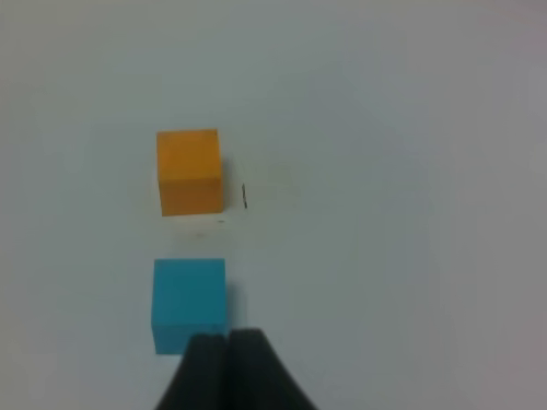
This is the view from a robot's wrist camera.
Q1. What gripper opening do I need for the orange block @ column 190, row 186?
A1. Probably around 39 mm.

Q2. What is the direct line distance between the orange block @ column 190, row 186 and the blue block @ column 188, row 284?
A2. Around 72 mm, point to point.

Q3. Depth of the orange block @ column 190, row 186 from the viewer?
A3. Somewhere near 409 mm.

